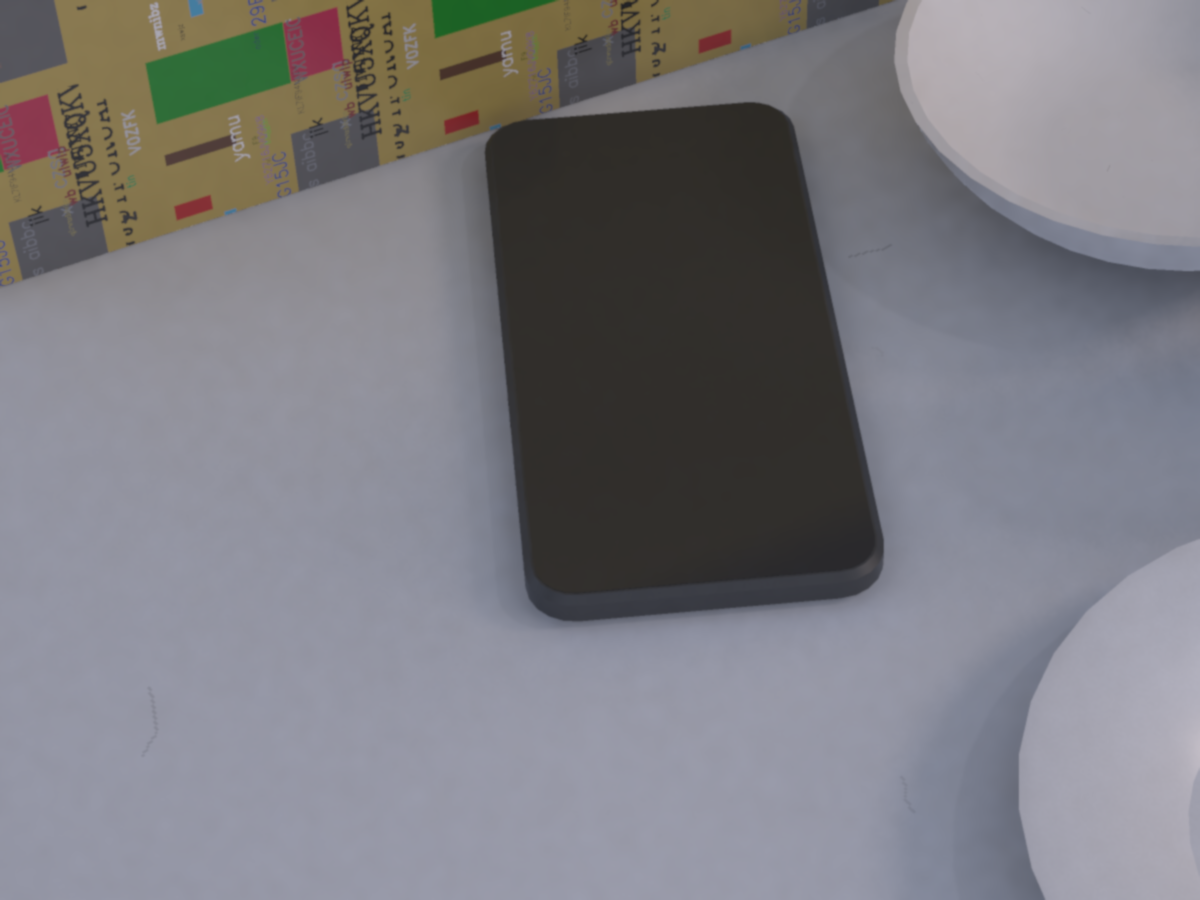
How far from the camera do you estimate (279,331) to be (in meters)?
0.622

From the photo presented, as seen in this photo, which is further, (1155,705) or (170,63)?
(170,63)

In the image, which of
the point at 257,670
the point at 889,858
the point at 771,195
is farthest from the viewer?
the point at 771,195

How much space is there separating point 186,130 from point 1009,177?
0.629 feet

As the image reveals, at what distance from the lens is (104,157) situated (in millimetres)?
622

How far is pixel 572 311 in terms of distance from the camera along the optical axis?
0.612 meters

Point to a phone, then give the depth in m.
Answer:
[674, 367], 0.598 m

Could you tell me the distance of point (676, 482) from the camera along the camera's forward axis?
575mm

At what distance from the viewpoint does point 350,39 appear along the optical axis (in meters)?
0.630

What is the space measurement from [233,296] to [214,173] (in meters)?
0.031

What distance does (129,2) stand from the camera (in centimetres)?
59.7

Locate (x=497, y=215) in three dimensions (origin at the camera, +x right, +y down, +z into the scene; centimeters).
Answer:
(-2.4, -5.4, 63.5)

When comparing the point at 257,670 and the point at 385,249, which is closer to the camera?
the point at 257,670

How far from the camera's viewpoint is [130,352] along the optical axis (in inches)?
24.35

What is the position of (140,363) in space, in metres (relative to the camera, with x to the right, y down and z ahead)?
(-0.104, -0.020, 0.616)

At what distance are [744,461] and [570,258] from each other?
0.245 ft

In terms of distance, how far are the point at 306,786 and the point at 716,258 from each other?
164mm

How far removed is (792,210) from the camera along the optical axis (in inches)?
24.91
